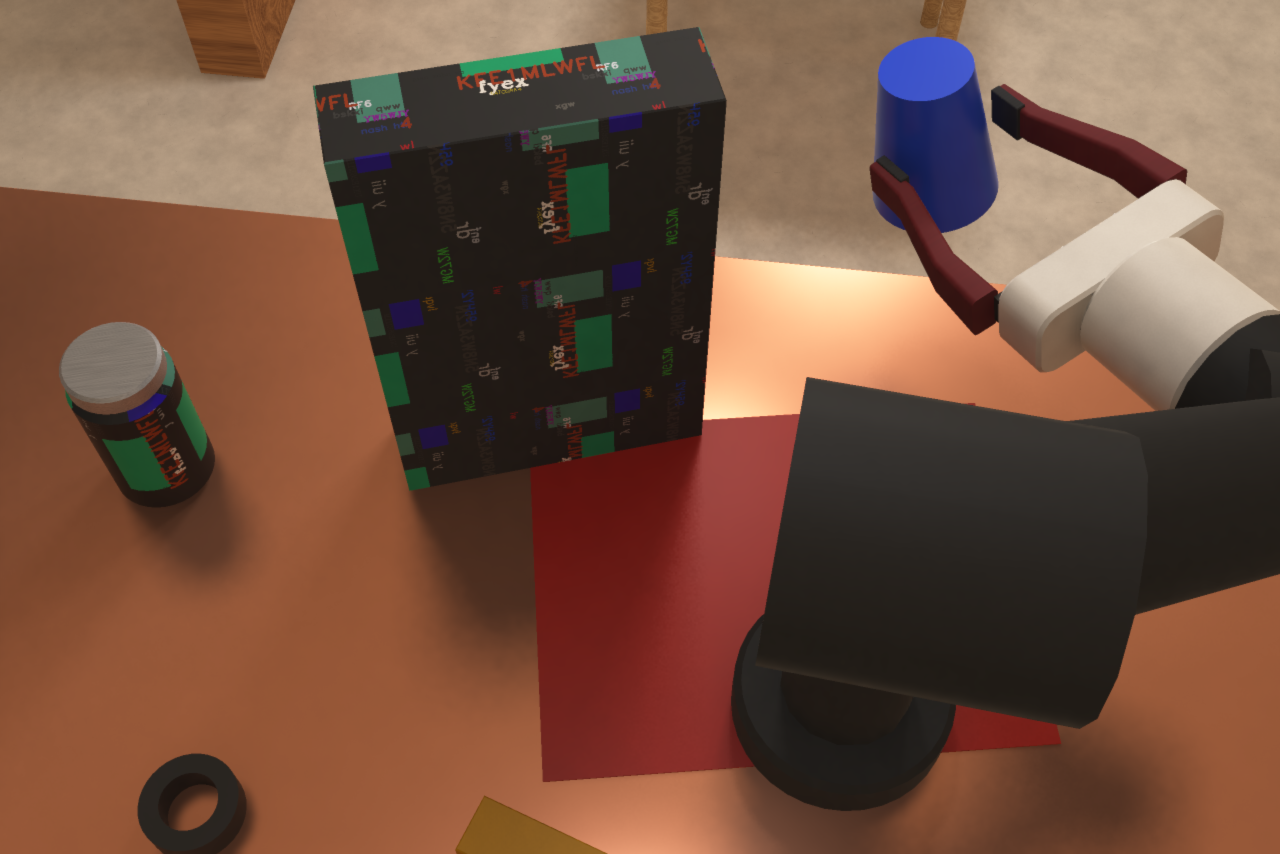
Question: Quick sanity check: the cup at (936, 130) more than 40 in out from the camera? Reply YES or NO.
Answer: NO

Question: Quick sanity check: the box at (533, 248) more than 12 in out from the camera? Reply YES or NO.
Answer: YES

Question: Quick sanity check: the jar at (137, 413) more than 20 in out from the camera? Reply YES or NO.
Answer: YES

